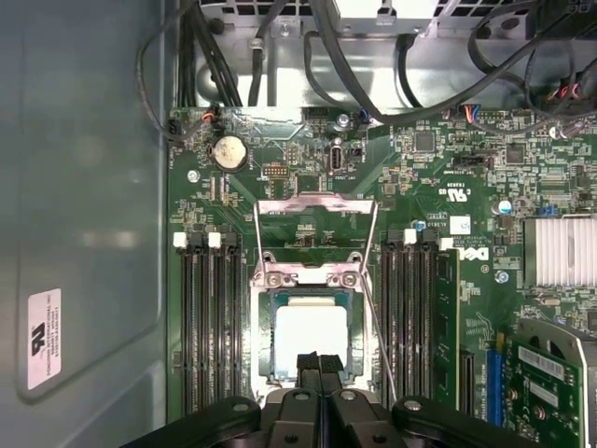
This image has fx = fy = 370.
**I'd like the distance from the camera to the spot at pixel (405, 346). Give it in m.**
Approx. 0.231 m.

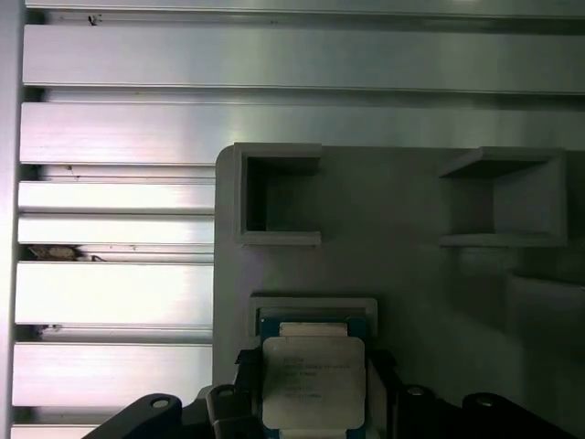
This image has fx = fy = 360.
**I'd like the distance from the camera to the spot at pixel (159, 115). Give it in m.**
Approx. 0.180 m.

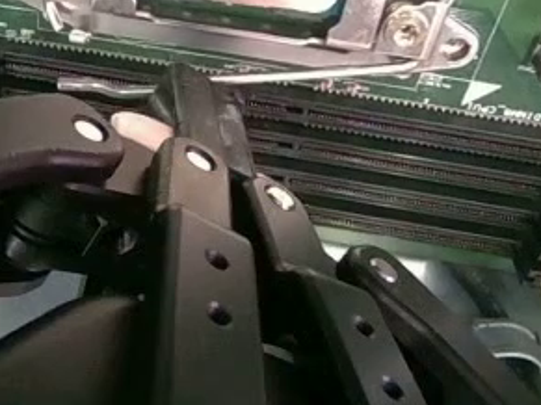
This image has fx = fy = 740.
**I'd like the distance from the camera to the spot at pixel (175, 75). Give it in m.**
Approx. 0.142 m.

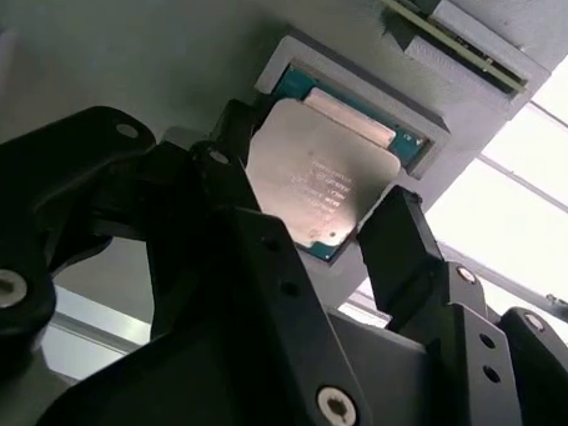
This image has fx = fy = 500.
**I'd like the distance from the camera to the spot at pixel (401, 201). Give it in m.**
Approx. 0.143 m.

